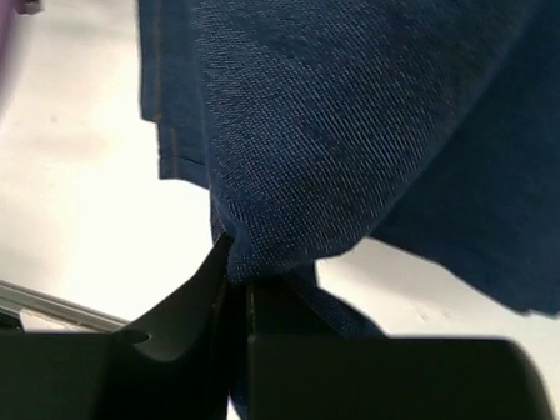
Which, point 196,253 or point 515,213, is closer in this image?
point 515,213

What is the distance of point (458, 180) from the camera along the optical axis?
0.277 meters

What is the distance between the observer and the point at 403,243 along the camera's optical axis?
1.025 feet

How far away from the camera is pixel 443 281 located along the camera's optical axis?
1.106ft

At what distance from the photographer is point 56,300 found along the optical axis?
49.7 cm

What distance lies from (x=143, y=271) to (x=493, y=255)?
0.928 feet

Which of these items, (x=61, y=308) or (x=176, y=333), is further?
(x=61, y=308)

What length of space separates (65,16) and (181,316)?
0.305 metres

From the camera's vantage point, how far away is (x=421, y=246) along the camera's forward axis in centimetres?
30.8

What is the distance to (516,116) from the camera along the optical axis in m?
0.256

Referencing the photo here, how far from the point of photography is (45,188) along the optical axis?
1.357 feet

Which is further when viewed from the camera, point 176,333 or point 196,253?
point 196,253

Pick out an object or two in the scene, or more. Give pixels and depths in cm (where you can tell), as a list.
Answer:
- trousers (365, 66)
- pale table (79, 180): 39.6 cm

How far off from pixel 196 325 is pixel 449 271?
0.924 feet

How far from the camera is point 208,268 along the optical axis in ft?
0.368

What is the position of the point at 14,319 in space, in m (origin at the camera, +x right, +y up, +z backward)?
(-0.283, -0.117, -0.516)

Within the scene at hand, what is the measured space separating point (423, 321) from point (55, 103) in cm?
31.8

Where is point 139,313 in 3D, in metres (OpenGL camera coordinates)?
(-0.133, -0.097, -0.464)
